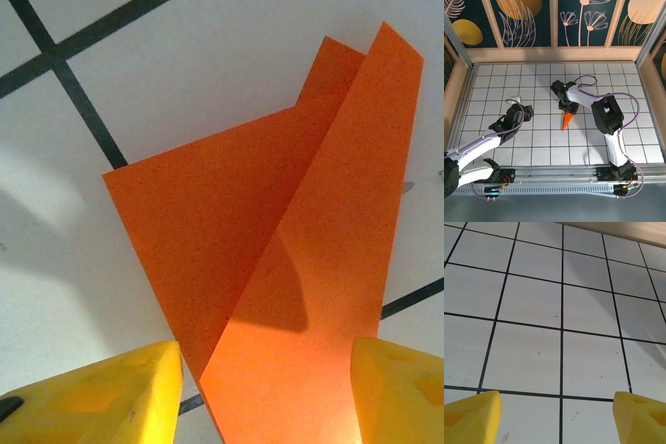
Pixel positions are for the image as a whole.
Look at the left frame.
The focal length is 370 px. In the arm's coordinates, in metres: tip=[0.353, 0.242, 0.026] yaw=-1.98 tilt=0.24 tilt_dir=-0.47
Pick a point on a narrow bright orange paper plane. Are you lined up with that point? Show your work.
Narrow bright orange paper plane: at (277, 232)
Where the gripper would land: (265, 352)
Offset right in the image ≈ 0.004 m
Offset up in the image ≈ 0.033 m
Image right, in the arm's axes = (cos(yaw), sin(yaw)) = (cos(-1.98), sin(-1.98)) = (-0.398, -0.917)
Image up, in the arm's axes = (-sin(yaw), cos(yaw)) = (0.917, -0.398)
Move = offset right * image right + offset up * image up = 0.004 * (-0.398, -0.917) + 0.033 * (0.917, -0.398) = (0.029, -0.017) m
Target = tip + move = (0.353, 0.242) + (0.029, -0.017) = (0.382, 0.225) m
Length of the move = sqrt(0.029^2 + (-0.017)^2) = 0.034 m
Lined up (within 0.02 m)? 0.034 >= 0.02, so no
